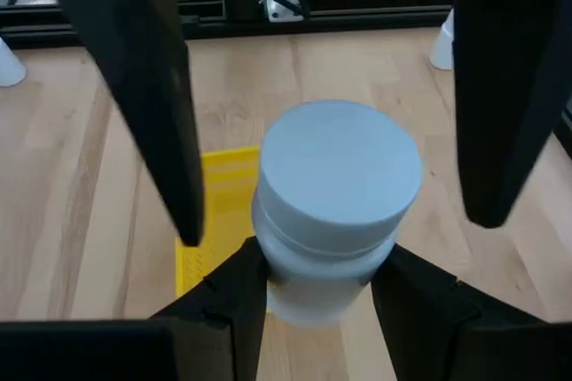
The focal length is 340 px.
<question>Tell me if the white cap at [341, 175] would slide into a 10 millimetres opening without touching the sides.</question>
<answer>No</answer>
<question>Can you tell me which is farther away, the white cap at [341, 175] or the basket at [229, 165]? Reply in plain English.</question>
<answer>As for the white cap at [341, 175] and the basket at [229, 165], the farther away is the basket.</answer>
<question>What's the length of the vector from the basket at [229, 165] to the white cap at [341, 175]? Use millimeters. Reply in plain English.</question>
<answer>Measured point to point, the basket at [229, 165] and the white cap at [341, 175] are 267 millimetres apart.</answer>
